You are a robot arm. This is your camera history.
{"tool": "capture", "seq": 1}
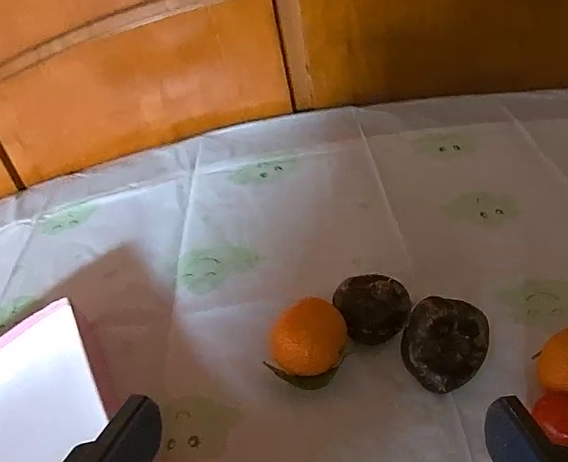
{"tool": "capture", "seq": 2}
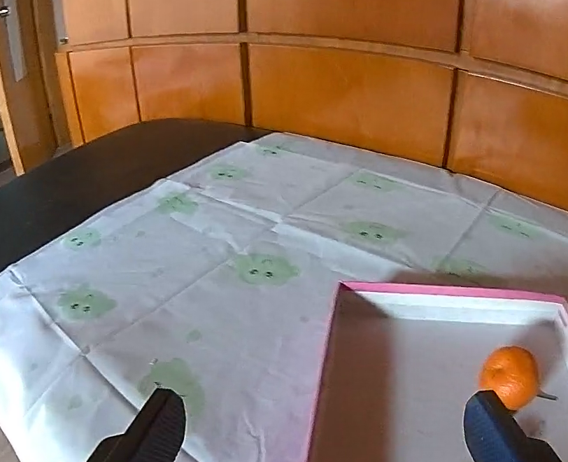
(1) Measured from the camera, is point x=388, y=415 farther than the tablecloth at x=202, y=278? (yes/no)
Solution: No.
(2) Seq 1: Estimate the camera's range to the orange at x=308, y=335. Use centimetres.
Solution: 20.7 cm.
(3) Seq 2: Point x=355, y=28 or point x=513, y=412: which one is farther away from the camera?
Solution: Point x=355, y=28.
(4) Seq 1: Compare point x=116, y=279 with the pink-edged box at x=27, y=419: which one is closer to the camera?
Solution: The pink-edged box at x=27, y=419.
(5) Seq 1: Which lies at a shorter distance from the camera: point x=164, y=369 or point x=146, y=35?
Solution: Point x=164, y=369.
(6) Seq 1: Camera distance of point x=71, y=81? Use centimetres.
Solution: 42.2 cm.
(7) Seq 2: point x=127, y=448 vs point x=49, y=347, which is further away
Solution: Point x=49, y=347.
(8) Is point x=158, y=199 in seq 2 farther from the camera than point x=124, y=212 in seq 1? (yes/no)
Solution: Yes.
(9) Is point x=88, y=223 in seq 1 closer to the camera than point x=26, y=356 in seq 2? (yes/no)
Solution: No.
